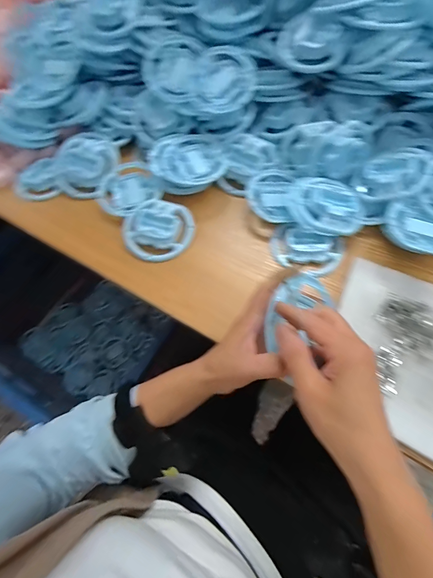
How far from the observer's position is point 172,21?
1.515ft

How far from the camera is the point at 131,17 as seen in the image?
0.468m

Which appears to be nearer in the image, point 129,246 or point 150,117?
point 129,246

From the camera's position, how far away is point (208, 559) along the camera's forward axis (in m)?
0.282

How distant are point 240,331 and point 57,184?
44.2 cm

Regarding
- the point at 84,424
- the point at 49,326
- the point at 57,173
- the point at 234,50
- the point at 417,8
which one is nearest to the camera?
the point at 84,424

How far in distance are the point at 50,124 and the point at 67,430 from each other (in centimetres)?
52.7

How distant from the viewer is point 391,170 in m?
0.414

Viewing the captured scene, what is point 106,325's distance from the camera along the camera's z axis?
1104 mm

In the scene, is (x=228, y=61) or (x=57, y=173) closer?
(x=228, y=61)

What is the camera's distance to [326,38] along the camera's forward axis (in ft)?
1.309

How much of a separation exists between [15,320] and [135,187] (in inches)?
34.29

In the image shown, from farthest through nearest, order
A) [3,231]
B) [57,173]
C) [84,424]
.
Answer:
[3,231] > [57,173] > [84,424]

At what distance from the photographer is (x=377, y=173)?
16.71 inches

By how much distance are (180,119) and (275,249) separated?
0.288 m

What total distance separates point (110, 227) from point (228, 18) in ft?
1.284

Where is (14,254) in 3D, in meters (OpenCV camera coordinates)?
(-0.640, -0.114, 0.959)

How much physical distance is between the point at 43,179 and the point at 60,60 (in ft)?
0.702

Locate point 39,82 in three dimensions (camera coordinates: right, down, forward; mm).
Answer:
(-326, -382, 539)

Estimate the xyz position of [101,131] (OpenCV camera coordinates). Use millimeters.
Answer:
(-208, -286, 530)

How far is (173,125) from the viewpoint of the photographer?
501 mm

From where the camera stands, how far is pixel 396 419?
333 mm

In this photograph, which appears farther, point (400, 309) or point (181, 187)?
point (181, 187)
